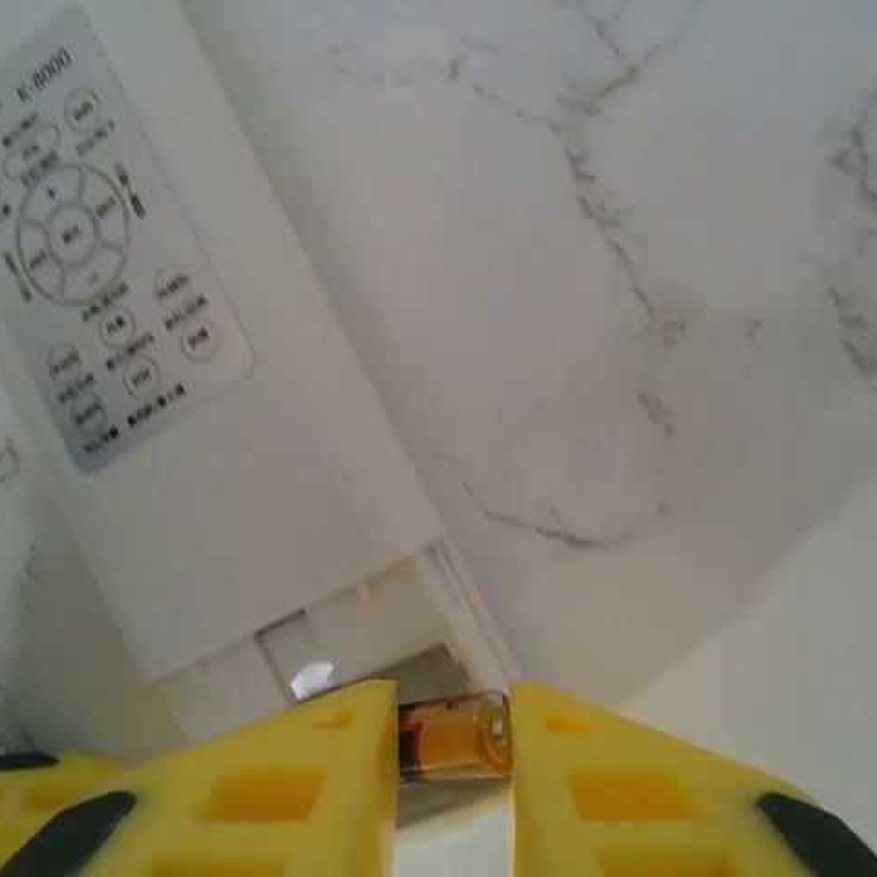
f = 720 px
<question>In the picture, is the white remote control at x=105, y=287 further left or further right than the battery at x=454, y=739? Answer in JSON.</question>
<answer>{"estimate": "left"}</answer>
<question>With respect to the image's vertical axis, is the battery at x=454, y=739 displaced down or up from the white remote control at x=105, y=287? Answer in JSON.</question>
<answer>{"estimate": "down"}</answer>
